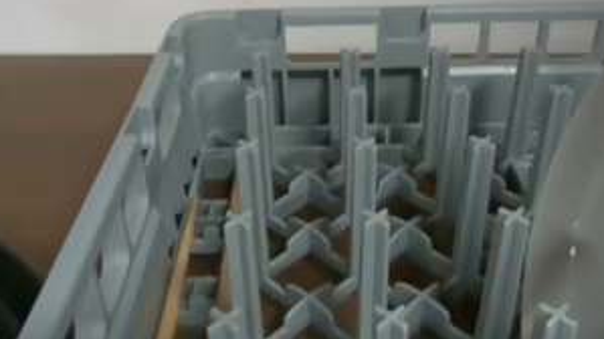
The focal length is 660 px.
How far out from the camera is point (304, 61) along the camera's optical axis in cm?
45.8

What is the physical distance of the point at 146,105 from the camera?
0.324 meters

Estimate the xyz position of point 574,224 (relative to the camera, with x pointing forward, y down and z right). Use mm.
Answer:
(278, 23, 115)

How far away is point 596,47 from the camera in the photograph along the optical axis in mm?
444

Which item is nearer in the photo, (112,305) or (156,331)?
(112,305)

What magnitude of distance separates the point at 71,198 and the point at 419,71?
253 millimetres

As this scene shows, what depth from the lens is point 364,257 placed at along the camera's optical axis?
270 mm

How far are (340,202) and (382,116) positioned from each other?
10.0cm

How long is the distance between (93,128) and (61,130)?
2.5 cm

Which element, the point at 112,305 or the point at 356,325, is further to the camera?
the point at 356,325

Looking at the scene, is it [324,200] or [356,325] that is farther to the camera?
[324,200]

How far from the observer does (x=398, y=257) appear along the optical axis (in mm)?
364

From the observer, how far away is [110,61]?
62.9 centimetres

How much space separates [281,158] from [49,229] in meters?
0.154

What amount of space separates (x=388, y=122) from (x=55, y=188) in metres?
0.237

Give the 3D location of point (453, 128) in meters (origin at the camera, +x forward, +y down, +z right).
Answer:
(0.388, -0.025, 0.090)

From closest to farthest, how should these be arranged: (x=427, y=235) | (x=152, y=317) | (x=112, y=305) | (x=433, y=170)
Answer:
(x=112, y=305) → (x=152, y=317) → (x=427, y=235) → (x=433, y=170)

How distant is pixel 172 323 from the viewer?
32.2 cm

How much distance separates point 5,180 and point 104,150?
0.071 m

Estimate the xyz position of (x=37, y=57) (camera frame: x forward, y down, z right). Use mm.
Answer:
(637, -111, -260)

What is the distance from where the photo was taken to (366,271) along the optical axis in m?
0.274

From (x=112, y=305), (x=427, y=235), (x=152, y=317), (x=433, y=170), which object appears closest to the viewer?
(x=112, y=305)

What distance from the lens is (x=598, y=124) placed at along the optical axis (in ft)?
0.878
